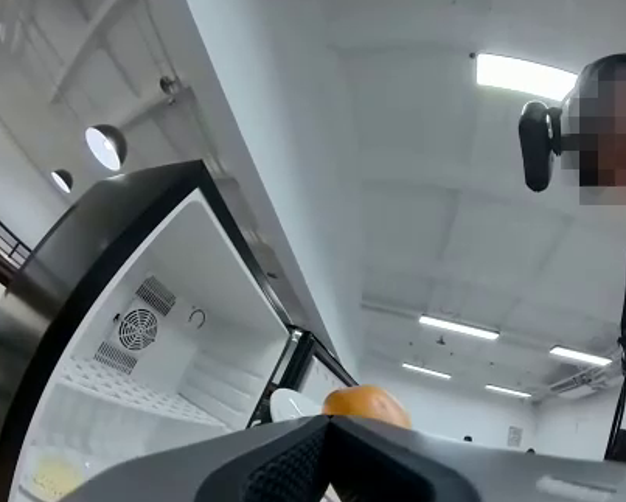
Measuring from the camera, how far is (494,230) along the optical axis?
90.90 inches

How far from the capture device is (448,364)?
4.299m

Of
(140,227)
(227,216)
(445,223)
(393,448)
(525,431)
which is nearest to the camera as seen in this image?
(393,448)

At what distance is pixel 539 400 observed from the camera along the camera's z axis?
366.8cm

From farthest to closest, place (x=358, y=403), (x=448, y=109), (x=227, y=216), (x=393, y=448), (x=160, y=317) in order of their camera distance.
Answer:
(x=448, y=109)
(x=160, y=317)
(x=227, y=216)
(x=358, y=403)
(x=393, y=448)

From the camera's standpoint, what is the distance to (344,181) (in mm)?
2443

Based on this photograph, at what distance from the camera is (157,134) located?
295.4 cm

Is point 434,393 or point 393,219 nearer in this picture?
point 393,219

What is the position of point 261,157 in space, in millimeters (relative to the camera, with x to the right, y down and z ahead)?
(-306, -564, 1409)

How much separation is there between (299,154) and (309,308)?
153.7 cm

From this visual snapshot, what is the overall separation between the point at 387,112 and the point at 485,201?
1.349 m

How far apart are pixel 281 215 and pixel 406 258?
2173mm

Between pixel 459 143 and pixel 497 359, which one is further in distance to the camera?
pixel 497 359

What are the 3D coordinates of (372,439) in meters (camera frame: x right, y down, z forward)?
(0.022, 0.070, 0.068)

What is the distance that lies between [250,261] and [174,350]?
0.297 meters

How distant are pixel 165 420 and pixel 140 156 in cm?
397.9

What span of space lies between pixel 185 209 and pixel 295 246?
1611mm

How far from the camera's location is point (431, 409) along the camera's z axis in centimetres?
407.6

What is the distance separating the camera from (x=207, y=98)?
44.80 inches

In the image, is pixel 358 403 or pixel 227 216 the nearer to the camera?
pixel 358 403

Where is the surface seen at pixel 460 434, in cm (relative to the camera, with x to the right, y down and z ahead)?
(326.2, 390.0, 354.6)

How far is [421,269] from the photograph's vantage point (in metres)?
3.169

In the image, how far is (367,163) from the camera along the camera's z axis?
255.8 centimetres
